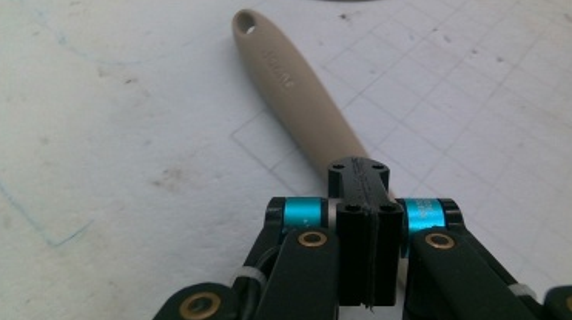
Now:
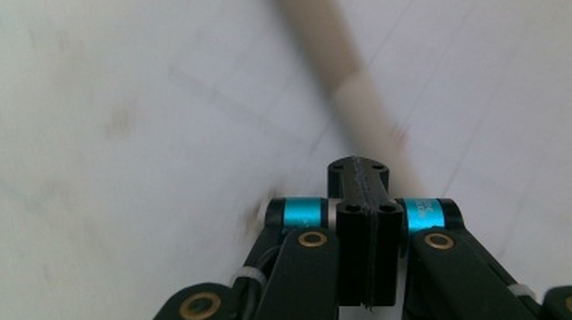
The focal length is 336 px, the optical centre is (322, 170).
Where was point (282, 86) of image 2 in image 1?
hidden
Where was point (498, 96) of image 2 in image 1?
[546, 228]
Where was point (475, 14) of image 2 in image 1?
[526, 144]
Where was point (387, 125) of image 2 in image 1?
hidden
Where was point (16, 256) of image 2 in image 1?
[24, 303]
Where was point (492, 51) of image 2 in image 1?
[541, 183]
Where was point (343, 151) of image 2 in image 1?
hidden
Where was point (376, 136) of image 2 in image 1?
hidden
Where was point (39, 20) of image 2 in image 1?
[112, 54]
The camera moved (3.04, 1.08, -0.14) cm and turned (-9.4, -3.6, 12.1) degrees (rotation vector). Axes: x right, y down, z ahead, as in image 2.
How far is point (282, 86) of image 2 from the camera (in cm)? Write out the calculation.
Same point in image 1: hidden, so can't triangulate
Depth by eye ≈ 13.5 cm
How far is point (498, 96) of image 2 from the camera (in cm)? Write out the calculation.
Same point in image 1: (546, 228)
Lens distortion: small
With the camera's turn undone = (546, 228) rotated by (9.4, 3.6, -12.1) degrees = (579, 122)
Disparity in x = 579 − 498 = 81 px
Pixels from centre = 579 − 322 = 257 px
Depth = (focal length × move right − pixels from centre × move ahead) ÷ disparity = (336 × 3.04 − 257 × (-0.14)) ÷ 81 = (1021.44 − (-35.98)) ÷ 81 = 1057.42 ÷ 81 = 13.1 cm
